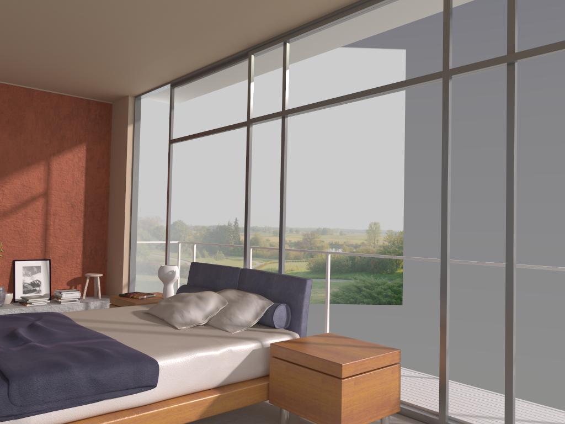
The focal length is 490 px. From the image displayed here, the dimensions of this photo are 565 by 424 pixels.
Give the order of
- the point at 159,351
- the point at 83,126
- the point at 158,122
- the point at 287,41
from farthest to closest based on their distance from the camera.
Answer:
the point at 158,122 > the point at 83,126 > the point at 287,41 > the point at 159,351

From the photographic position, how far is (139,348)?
299 centimetres

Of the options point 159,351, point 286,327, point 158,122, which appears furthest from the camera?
point 158,122

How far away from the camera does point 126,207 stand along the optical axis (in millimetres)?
6927

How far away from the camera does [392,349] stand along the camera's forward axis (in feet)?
10.2

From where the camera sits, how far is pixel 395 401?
307 centimetres

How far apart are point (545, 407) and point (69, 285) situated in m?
6.01

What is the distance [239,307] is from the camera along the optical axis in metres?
3.71

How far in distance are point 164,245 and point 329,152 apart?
921 centimetres

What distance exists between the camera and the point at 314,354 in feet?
9.68

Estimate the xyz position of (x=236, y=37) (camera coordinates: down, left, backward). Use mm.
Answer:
(-1693, 447, -4742)

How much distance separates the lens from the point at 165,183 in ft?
78.1

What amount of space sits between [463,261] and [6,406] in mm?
3301

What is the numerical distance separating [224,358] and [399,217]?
864 inches

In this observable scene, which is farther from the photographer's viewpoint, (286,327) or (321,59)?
(321,59)

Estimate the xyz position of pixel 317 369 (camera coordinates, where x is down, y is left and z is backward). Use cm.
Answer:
(93, -21, -288)

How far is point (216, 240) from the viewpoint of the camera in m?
23.8

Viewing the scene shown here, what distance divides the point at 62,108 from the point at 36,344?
495 cm

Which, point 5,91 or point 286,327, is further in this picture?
point 5,91

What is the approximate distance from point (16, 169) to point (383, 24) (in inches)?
199

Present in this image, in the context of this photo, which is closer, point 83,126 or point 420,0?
point 420,0

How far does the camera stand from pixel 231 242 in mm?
23809

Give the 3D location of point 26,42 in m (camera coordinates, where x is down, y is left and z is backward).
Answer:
(-1.73, 2.61, -4.99)
